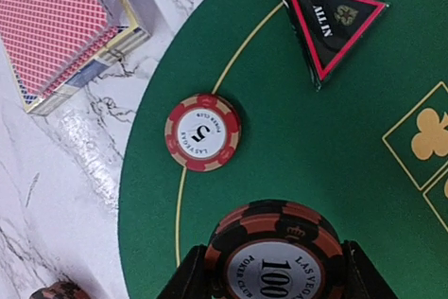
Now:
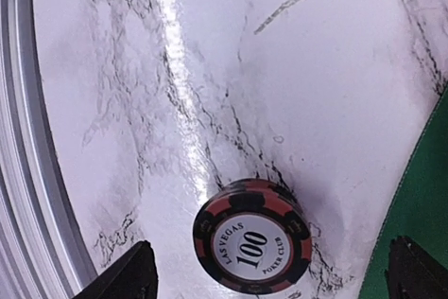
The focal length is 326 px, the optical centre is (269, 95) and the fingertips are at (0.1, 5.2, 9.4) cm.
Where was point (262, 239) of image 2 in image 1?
out of view
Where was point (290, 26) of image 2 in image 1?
[37, 198]
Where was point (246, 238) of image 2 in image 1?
out of view
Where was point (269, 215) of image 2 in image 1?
out of view
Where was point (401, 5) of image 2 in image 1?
[78, 166]
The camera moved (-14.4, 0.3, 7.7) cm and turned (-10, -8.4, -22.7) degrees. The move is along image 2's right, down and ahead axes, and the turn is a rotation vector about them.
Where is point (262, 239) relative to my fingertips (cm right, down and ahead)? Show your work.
In image 1: out of view, so can't triangulate
Depth by eye ≈ 9.7 cm
Right of the camera ≈ -0.2 cm
Down from the camera ≈ 4.6 cm
From the fingertips = (right, down, depth) - fingertips = (-0.2, 4.6, 9.7) - (0.1, 5.2, 9.4) = (-0.3, -0.6, 0.3) cm
Would closing now pinch that exact spot? maybe
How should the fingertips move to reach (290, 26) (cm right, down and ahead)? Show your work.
In image 1: (37, 198)
Lens distortion: too large to triangulate
Depth by eye ≈ 12.0 cm
Right of the camera = (x - centre x) · depth / focal length = (290 - 269) · 12.0 / 326 = 0.8 cm
Down from the camera = (y - centre y) · depth / focal length = (26 - 95) · 12.0 / 326 = -2.5 cm
From the fingertips = (right, down, depth) - fingertips = (0.8, -2.5, 12.0) - (0.1, 5.2, 9.4) = (0.7, -7.7, 2.6) cm
Would closing now pinch that exact spot? no
